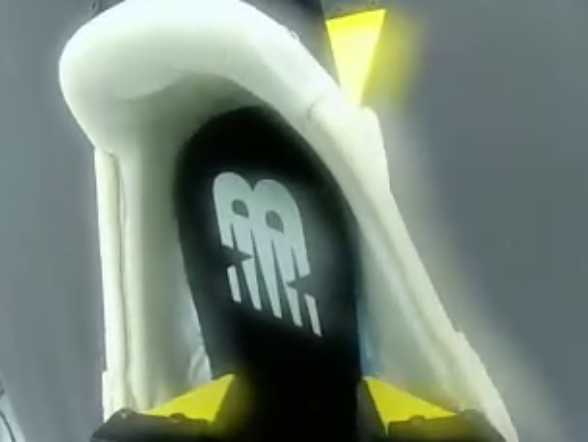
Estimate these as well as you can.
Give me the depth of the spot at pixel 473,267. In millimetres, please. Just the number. 165
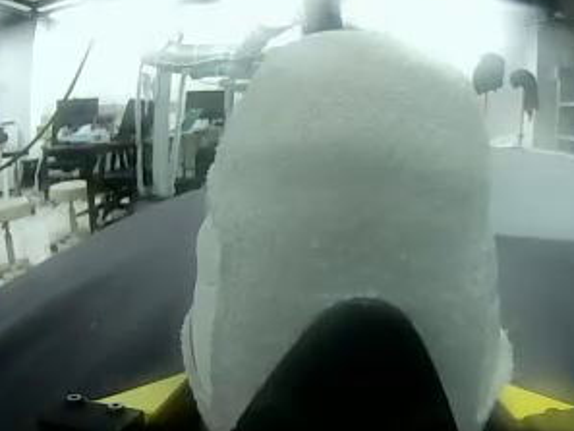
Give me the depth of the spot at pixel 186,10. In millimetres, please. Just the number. 4243
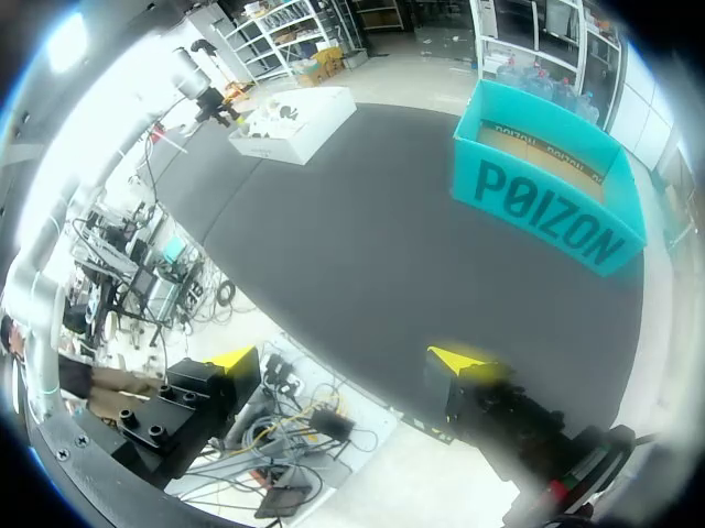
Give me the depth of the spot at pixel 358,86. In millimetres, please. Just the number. 2191
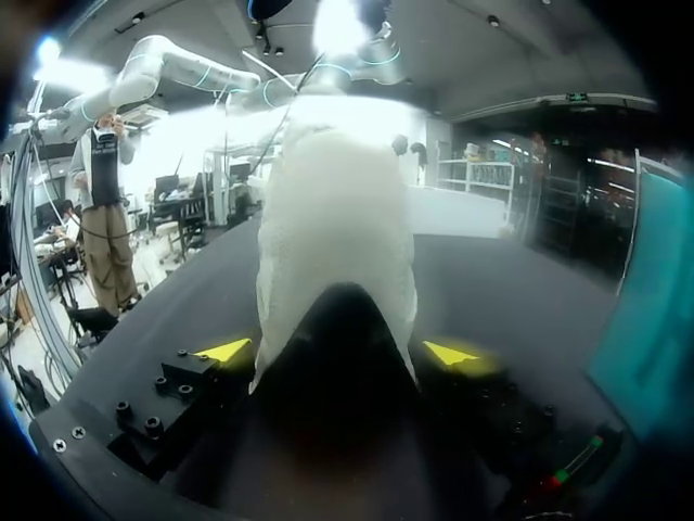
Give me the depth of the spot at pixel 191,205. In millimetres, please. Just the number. 1806
